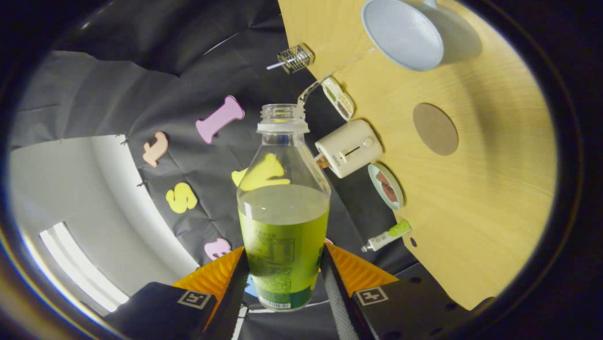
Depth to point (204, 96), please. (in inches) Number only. 31.1
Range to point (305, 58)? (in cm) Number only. 55.8
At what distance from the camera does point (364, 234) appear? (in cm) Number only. 83.9
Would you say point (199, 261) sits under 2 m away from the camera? Yep.
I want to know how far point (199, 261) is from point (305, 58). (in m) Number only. 1.439
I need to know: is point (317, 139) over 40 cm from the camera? Yep.
